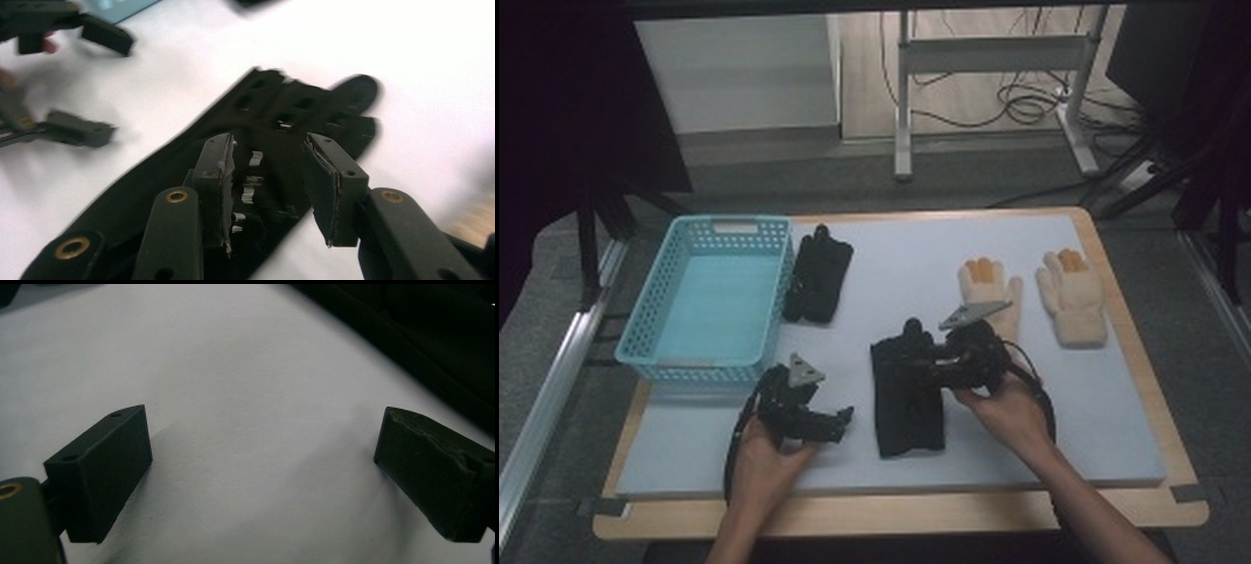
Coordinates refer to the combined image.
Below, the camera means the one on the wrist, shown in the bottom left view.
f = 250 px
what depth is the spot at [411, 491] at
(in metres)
0.074
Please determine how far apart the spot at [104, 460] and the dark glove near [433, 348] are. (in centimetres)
14.9
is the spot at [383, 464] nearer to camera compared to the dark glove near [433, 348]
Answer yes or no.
yes
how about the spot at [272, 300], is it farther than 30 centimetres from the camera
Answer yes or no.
no
